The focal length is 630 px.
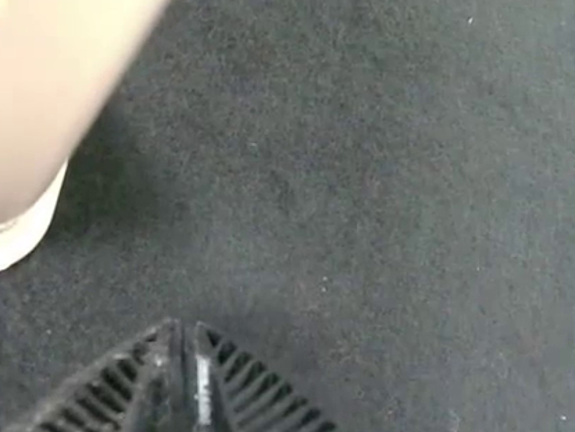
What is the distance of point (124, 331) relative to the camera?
0.131 metres

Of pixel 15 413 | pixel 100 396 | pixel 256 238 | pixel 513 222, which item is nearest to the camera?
pixel 100 396

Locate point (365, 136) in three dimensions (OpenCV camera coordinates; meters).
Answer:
(0.021, -0.021, 0.170)

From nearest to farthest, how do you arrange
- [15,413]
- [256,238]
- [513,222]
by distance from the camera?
[15,413]
[256,238]
[513,222]

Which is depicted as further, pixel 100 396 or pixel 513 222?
pixel 513 222

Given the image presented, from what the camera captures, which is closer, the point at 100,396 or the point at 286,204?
the point at 100,396

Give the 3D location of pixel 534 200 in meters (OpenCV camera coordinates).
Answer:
(0.071, -0.004, 0.190)

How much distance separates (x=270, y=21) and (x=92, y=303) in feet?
0.279

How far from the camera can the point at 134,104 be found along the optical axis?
0.467 ft

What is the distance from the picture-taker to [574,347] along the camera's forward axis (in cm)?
18.5

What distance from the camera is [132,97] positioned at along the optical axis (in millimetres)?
143

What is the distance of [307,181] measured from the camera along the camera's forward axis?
6.27 inches

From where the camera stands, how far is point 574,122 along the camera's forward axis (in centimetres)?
20.4

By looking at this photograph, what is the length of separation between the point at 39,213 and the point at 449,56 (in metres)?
0.124

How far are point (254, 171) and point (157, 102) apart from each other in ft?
0.093

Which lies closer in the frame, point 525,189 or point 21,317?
point 21,317

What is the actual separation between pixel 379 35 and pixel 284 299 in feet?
0.262

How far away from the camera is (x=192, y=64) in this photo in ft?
0.496

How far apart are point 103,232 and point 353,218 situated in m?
0.064

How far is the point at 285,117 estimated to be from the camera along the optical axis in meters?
0.160

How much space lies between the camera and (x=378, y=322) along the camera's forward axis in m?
0.160

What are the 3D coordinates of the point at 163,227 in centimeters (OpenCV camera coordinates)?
(-2.8, 0.2, 14.0)
